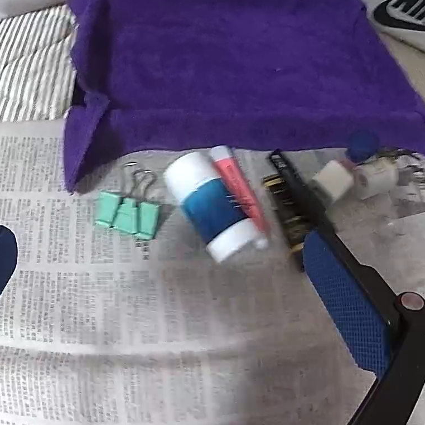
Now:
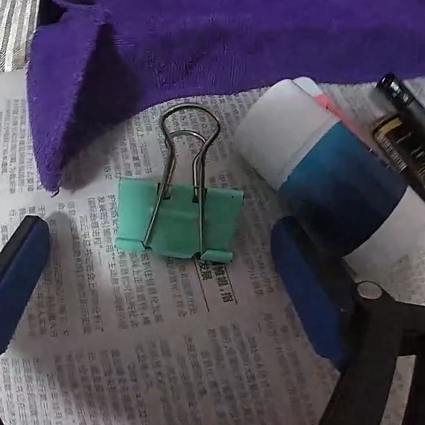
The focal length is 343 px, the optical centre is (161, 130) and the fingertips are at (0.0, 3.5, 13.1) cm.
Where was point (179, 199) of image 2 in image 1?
[128, 205]
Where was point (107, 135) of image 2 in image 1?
[103, 167]
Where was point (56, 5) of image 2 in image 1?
[81, 89]
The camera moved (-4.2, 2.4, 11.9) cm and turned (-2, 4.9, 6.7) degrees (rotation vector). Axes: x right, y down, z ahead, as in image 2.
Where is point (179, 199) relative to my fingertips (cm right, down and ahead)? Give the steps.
Same point in image 1: (128, 205)
Lens distortion: small
Corrected for the turn = (128, 205) rotated by (2, -4.9, -6.7) degrees = (107, 198)
Parallax in x = 107 - 179 = -72 px
Pixels from centre = 107 - 161 = -54 px
Depth = (focal length · move right - pixels from centre · move ahead) / parallax = (343 · (-4.2) - (-54) · 11.9) / (-72) = (-1440.6 - (-642.6)) / (-72) = -798 / (-72) = 11.1 cm
Right of the camera = (x - centre x) · depth / focal length = (179 - 161) · 11.1 / 343 = 0.6 cm
Down from the camera = (y - centre y) · depth / focal length = (199 - 130) · 11.1 / 343 = 2.2 cm
Offset = (right, down, depth) - fingertips = (0.6, 2.2, 11.1) - (0.0, 3.5, 13.1) = (0.6, -1.3, -2.0) cm
Between the fingers? maybe
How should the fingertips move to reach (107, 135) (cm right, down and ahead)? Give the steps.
Same point in image 1: (103, 167)
Lens distortion: small
Corrected for the turn = (103, 167) rotated by (2, -4.9, -6.7) degrees = (77, 164)
Parallax in x = 77 - 107 = -30 px
Pixels from centre = 77 - 161 = -84 px
Depth = (focal length · move right - pixels from centre · move ahead) / parallax = (343 · (-4.2) - (-84) · 11.9) / (-30) = (-1440.6 - (-999.6)) / (-30) = -441 / (-30) = 14.7 cm
Right of the camera = (x - centre x) · depth / focal length = (107 - 161) · 14.7 / 343 = -2.3 cm
Down from the camera = (y - centre y) · depth / focal length = (135 - 130) · 14.7 / 343 = 0.2 cm
Offset = (right, down, depth) - fingertips = (-2.3, 0.2, 14.7) - (0.0, 3.5, 13.1) = (-2.3, -3.3, 1.6) cm
Between the fingers? no
